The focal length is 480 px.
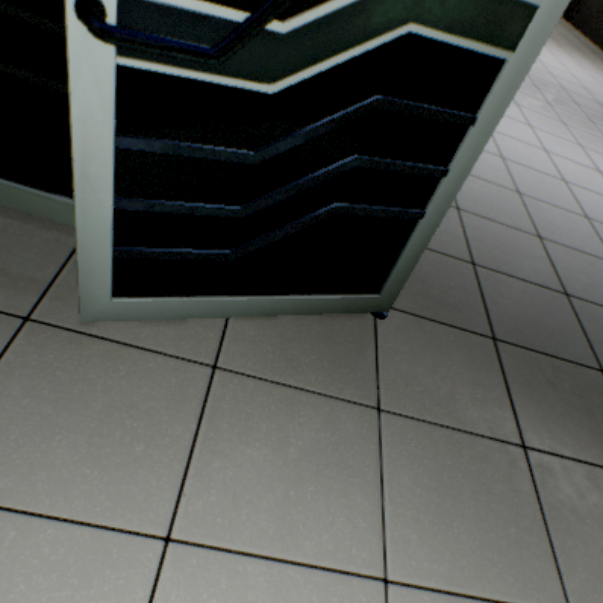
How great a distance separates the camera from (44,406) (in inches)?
44.1

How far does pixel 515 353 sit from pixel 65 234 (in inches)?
64.6

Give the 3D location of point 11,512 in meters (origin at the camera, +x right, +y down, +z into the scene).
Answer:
(-0.58, 0.42, 0.93)

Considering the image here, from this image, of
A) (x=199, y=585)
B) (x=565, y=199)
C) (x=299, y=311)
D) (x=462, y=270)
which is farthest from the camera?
(x=565, y=199)

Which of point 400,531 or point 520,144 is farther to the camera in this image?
point 520,144

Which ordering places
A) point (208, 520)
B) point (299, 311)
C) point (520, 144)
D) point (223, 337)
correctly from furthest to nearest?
point (520, 144), point (299, 311), point (223, 337), point (208, 520)

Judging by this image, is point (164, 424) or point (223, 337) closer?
point (164, 424)

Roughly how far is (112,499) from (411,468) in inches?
30.3

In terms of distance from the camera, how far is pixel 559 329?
207 centimetres

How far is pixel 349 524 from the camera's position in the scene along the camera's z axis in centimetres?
111

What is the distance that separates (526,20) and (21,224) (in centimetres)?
147

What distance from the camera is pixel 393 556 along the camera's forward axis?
108 centimetres

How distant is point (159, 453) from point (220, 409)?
0.66ft

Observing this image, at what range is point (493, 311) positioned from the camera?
2013 millimetres

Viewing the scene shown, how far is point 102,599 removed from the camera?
86 cm

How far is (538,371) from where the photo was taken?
5.90 ft

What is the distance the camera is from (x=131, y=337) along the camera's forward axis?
135 centimetres

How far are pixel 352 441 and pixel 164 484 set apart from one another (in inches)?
20.2

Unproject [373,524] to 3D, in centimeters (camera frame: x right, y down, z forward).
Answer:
(18, 55, 113)

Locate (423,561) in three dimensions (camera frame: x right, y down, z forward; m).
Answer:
(0.30, 0.63, 1.09)

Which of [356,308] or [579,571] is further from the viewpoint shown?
[356,308]

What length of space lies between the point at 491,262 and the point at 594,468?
1.09 m

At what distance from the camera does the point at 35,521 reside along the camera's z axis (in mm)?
927
